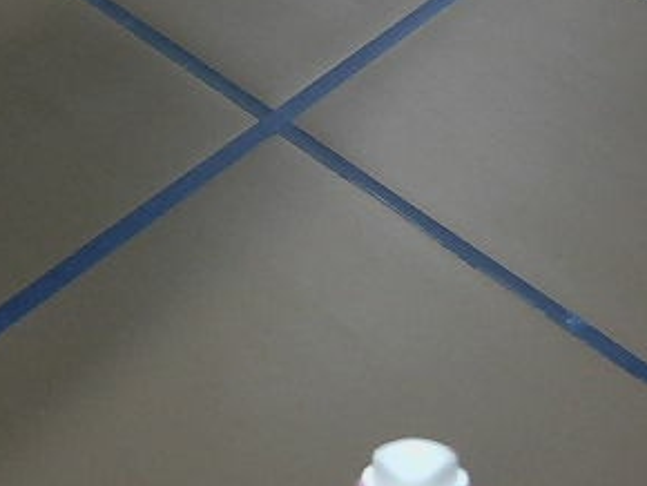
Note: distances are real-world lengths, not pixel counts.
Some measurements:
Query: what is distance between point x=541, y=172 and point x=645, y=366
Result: Straight line: 112 mm.
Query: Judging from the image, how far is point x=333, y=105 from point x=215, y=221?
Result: They're about 97 mm apart.
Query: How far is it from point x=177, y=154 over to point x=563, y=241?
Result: My estimate is 182 mm.
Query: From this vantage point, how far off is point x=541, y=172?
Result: About 499 mm from the camera.
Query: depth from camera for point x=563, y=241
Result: It's 473 mm away.
